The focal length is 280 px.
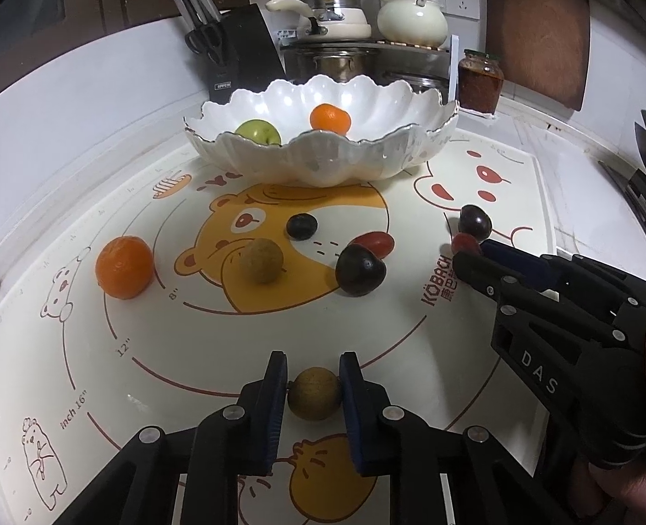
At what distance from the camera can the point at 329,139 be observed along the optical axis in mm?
163

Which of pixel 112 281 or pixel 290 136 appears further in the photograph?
pixel 290 136

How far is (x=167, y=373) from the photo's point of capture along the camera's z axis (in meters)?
0.129

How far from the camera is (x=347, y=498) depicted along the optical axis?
0.085 metres

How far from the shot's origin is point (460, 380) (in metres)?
0.120

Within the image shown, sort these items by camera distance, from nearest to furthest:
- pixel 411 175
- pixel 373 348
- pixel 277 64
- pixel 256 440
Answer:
1. pixel 256 440
2. pixel 373 348
3. pixel 411 175
4. pixel 277 64

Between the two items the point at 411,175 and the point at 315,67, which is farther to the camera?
the point at 315,67

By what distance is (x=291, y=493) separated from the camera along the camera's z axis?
88 millimetres

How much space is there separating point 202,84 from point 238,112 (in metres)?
0.263

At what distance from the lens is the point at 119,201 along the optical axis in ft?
0.915

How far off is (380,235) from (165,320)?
0.145 metres

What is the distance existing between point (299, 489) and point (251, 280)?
12.3 cm

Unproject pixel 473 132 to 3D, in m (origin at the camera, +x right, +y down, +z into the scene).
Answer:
(0.250, -0.222, 0.385)

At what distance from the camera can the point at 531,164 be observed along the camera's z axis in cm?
30.8

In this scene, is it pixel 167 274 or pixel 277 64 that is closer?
pixel 167 274

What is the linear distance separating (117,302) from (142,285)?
30 mm

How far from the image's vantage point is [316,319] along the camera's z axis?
150 millimetres

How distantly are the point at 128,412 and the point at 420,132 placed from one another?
0.251m

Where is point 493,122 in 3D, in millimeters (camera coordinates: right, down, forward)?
(356, -302, 458)

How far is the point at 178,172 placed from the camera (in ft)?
1.015

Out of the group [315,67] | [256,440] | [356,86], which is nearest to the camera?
[256,440]

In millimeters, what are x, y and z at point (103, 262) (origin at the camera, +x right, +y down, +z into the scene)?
(-147, -4, 147)

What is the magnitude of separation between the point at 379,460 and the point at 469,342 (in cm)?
9.9
